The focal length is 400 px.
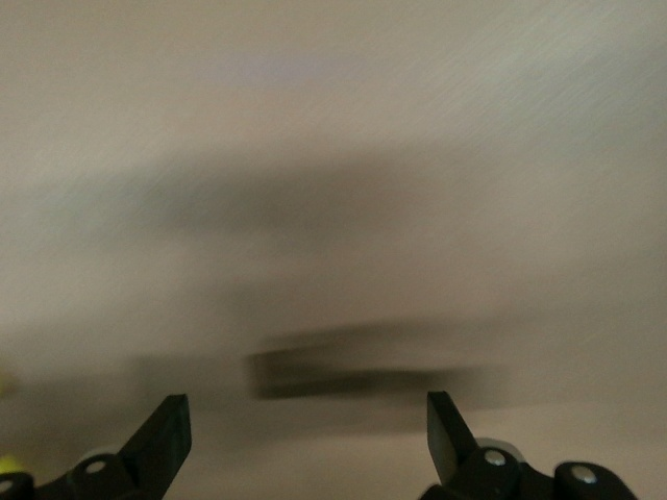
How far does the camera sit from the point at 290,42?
5.45 inches

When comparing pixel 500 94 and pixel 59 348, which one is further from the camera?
pixel 59 348

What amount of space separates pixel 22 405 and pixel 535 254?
9.38 inches

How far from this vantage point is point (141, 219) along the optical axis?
0.161m

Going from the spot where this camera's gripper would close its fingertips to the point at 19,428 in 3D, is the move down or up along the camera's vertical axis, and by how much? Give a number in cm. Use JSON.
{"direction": "down", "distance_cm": 2.6}

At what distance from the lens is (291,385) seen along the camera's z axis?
0.171 meters

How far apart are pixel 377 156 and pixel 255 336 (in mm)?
88

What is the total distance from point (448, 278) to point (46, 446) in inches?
8.17

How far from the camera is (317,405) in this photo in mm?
172

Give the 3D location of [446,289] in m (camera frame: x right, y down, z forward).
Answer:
(0.042, 0.014, 0.153)

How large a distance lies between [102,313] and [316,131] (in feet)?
0.395

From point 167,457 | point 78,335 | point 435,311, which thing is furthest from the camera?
point 78,335

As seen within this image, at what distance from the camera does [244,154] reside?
150mm

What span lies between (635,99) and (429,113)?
0.216ft

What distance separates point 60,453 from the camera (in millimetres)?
196

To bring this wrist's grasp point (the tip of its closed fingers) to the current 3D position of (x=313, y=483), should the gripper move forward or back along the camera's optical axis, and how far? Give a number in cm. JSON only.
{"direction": "forward", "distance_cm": 1.9}

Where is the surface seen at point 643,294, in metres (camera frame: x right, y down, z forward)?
(0.112, 0.016, 0.145)

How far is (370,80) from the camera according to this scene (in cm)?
13.9

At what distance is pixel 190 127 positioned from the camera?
5.88 inches

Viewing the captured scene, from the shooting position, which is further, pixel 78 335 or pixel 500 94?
pixel 78 335

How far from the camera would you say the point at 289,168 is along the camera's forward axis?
14.9cm

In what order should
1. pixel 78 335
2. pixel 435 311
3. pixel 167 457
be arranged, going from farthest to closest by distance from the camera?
pixel 78 335 → pixel 435 311 → pixel 167 457

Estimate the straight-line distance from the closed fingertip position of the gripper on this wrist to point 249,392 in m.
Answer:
0.029

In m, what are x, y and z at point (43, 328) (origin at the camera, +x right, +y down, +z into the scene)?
(-0.131, 0.035, 0.179)

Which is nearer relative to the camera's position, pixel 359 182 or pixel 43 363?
pixel 359 182

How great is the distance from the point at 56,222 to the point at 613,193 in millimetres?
213

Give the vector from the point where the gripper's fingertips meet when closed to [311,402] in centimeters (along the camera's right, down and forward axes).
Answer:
(0.0, 0.5, 0.9)
